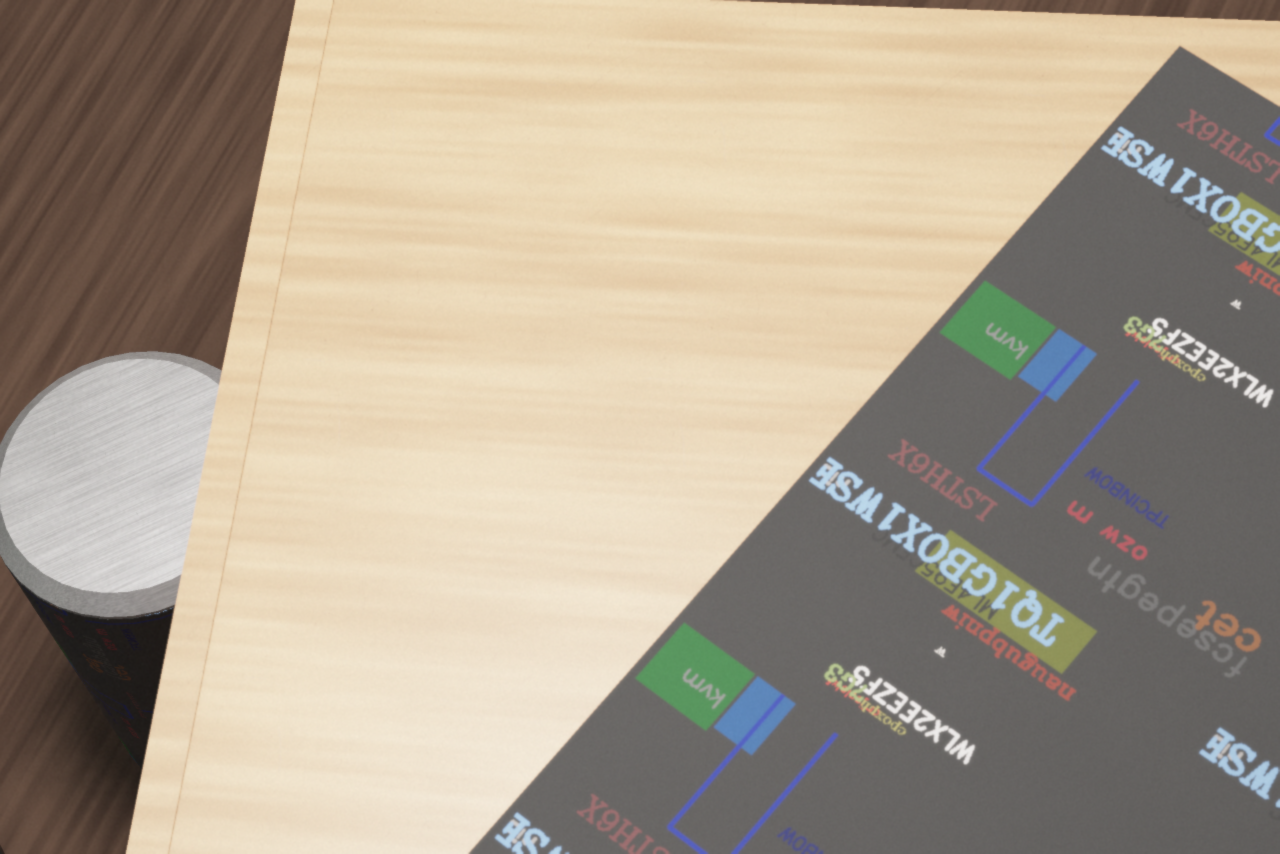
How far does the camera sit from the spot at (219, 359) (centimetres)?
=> The spot at (219, 359) sits 96.7 centimetres from the camera.
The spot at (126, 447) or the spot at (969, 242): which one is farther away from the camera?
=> Out of the spot at (126, 447) and the spot at (969, 242), the one further from the camera is the spot at (126, 447).
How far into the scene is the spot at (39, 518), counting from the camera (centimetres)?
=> In camera coordinates, the spot at (39, 518) has a depth of 81.2 centimetres.
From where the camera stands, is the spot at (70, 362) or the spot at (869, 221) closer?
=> Of the spot at (70, 362) and the spot at (869, 221), nearest the camera position is the spot at (869, 221).
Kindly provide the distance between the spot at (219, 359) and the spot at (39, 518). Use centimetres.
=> distance from the spot at (219, 359) to the spot at (39, 518) is roughly 16.1 centimetres
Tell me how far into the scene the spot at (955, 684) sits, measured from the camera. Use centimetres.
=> The depth at the spot at (955, 684) is 58.1 centimetres.
